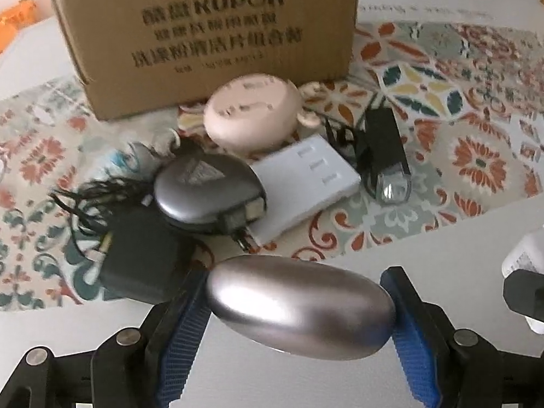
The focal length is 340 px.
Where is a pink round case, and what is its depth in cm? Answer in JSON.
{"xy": [254, 114], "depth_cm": 21.7}
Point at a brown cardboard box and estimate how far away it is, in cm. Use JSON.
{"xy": [213, 1], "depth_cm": 20.7}
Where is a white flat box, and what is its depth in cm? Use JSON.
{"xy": [305, 187], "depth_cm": 20.4}
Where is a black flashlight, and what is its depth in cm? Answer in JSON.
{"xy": [384, 155], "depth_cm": 20.9}
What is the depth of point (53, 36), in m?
0.411
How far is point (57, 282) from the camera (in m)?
0.175
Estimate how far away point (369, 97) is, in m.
0.290
